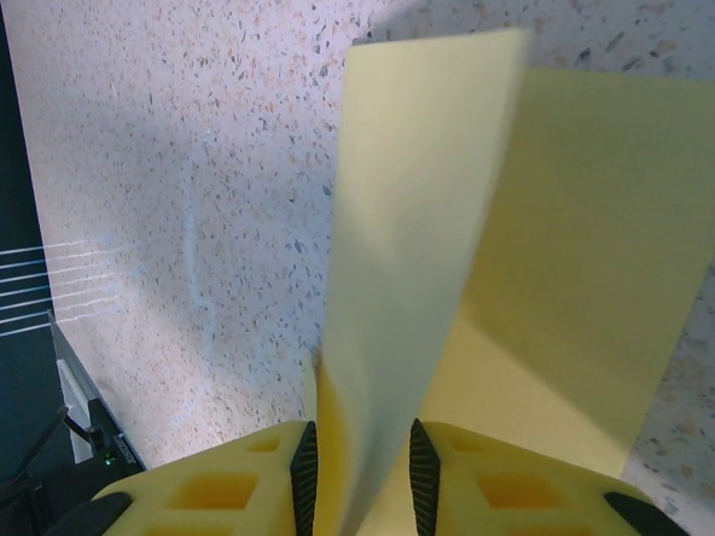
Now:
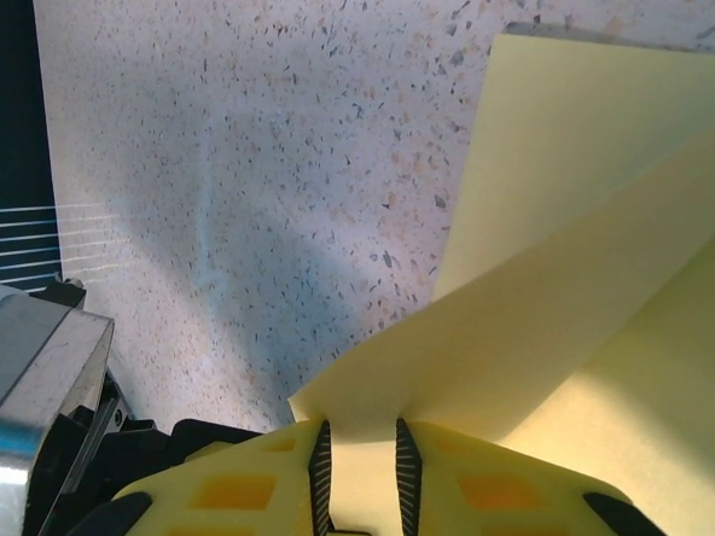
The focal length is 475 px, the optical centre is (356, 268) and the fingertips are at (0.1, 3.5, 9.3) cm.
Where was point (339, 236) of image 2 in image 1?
[262, 232]
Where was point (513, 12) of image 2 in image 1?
[354, 31]
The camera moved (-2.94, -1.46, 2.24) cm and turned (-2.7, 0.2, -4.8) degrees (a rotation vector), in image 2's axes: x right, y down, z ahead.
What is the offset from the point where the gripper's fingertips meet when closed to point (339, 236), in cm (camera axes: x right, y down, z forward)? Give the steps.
Match in image 1: (262, 232)
Lens distortion: small
Without the rotation = (262, 232) rotated by (2.7, -0.2, 4.8) degrees = (264, 202)
Disparity in x = 264 - 339 = -75 px
Pixels from centre = 264 - 356 = -92 px
Depth = (focal length × move right - pixels from centre × move ahead) / disparity = (475 × (-2.94) - (-92) × 2.24) / (-75) = (-1396.5 - (-206.08)) / (-75) = -1190.42 / (-75) = 15.9 cm
Right of the camera = (x - centre x) × depth / focal length = (339 - 356) × 15.9 / 475 = -0.6 cm
Down from the camera = (y - centre y) × depth / focal length = (236 - 268) × 15.9 / 475 = -1.1 cm
From the fingertips = (right, down, depth) - fingertips = (-0.6, -1.1, 15.9) - (0.1, 3.5, 9.3) = (-0.7, -4.6, 6.6) cm
Is that point where the fingertips would close? no
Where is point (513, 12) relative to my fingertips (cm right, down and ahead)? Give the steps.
Match in image 1: (354, 31)
Lens distortion: small
Without the rotation = (354, 31) rotated by (2.7, -0.2, 4.8) degrees = (374, 3)
Disparity in x = 374 - 513 = -139 px
Pixels from centre = 374 - 356 = 18 px
Depth = (focal length × move right - pixels from centre × move ahead) / disparity = (475 × (-2.94) - 18 × 2.24) / (-139) = (-1396.5 - 40.32) / (-139) = -1436.82 / (-139) = 10.3 cm
Right of the camera = (x - centre x) × depth / focal length = (513 - 356) × 10.3 / 475 = 3.4 cm
Down from the camera = (y - centre y) × depth / focal length = (12 - 268) × 10.3 / 475 = -5.6 cm
From the fingertips = (right, down, depth) - fingertips = (3.4, -5.6, 10.3) - (0.1, 3.5, 9.3) = (3.3, -9.1, 1.0) cm
Is that point where the fingertips would close? no
